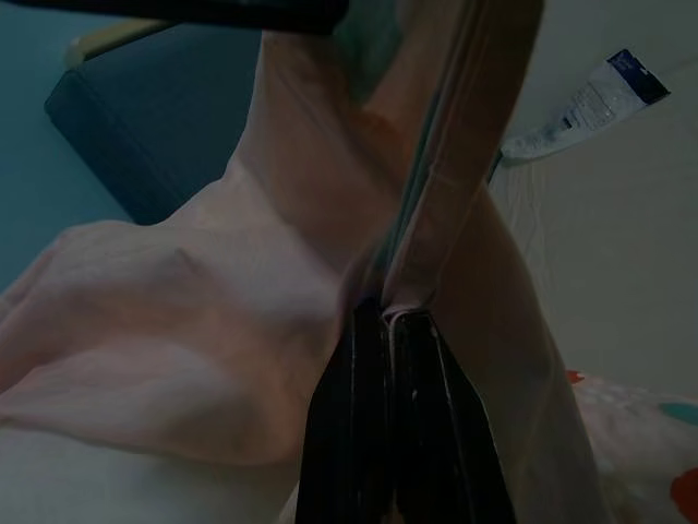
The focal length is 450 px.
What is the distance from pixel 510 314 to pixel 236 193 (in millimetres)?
106

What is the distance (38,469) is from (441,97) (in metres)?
0.191

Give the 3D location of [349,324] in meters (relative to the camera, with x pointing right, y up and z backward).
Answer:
(-0.001, -0.013, -0.088)

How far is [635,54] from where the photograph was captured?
3.120 ft

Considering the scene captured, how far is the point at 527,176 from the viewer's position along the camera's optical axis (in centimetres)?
104.3

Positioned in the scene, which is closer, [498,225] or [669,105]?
[498,225]

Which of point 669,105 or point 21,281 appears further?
point 669,105

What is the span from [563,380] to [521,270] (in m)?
0.033

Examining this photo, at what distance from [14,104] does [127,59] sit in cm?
12.5

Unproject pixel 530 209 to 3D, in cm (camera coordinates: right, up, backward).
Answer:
(36.8, 10.5, -92.2)

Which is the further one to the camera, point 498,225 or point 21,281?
point 21,281

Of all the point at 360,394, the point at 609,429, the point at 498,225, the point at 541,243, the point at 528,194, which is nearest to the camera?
the point at 360,394

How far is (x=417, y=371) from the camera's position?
0.248ft

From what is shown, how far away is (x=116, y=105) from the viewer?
430 millimetres

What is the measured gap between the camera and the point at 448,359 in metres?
0.078

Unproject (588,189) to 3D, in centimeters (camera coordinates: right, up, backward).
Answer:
(45.8, 13.7, -86.2)

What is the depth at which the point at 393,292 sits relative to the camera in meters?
0.090

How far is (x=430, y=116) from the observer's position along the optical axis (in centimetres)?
6.8

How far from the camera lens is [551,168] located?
1.013 metres

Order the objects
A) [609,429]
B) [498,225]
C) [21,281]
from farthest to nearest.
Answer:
[609,429], [21,281], [498,225]

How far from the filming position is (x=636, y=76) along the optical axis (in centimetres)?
96.2

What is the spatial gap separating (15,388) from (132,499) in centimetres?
6.4

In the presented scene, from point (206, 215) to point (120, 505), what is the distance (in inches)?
4.20
